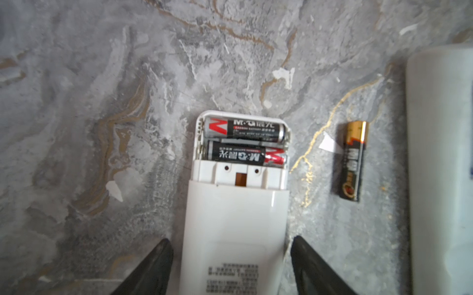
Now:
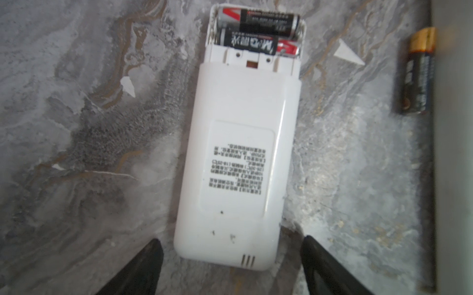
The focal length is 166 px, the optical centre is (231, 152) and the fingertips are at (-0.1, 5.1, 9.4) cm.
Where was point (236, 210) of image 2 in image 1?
out of view
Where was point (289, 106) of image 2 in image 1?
[278, 220]
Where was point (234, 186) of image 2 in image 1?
out of view
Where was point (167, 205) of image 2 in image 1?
out of view
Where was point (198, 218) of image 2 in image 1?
out of view
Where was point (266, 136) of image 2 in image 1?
[258, 251]
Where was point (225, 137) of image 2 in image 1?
[218, 257]
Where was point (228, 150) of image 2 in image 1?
[222, 269]
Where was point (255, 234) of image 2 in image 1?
out of view
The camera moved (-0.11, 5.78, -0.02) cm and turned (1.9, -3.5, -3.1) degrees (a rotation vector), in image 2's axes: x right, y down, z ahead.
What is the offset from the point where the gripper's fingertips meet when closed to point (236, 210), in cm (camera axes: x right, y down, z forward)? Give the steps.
Same point in image 1: out of view, so can't triangulate
Depth by eye ≈ 8.4 cm
Right of the camera = (x - centre x) · depth / focal length = (236 - 231) · 8.4 / 166 = 0.3 cm
Down from the camera = (y - centre y) · depth / focal length = (210 - 152) · 8.4 / 166 = 2.9 cm
From the fingertips = (right, down, depth) - fingertips = (0.3, 2.9, 8.4) - (-0.1, 5.1, 9.4) = (0.4, -2.2, -1.0) cm
Would closing now pinch that exact spot? no
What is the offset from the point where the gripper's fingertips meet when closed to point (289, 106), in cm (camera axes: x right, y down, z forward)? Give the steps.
Same point in image 1: (278, 220)
Lens distortion: small
Without the rotation = (278, 220) rotated by (-1.9, 3.5, 3.1) degrees = (286, 231)
Parallax in y = 231 - 106 = 125 px
Pixels from centre = 231 - 152 = 79 px
Depth = (focal length · move down - pixels from centre · move ahead) / parallax = (166 · 5.78 - 79 · (-0.02)) / 125 = (959.48 - (-1.58)) / 125 = 961.06 / 125 = 7.7 cm
Right of the camera = (x - centre x) · depth / focal length = (289 - 231) · 7.7 / 166 = 2.7 cm
Down from the camera = (y - centre y) · depth / focal length = (106 - 152) · 7.7 / 166 = -2.1 cm
From the fingertips = (right, down, depth) - fingertips = (2.7, -2.1, 7.7) - (-0.1, 5.1, 9.4) = (2.8, -7.2, -1.7) cm
Would closing now pinch that exact spot? no
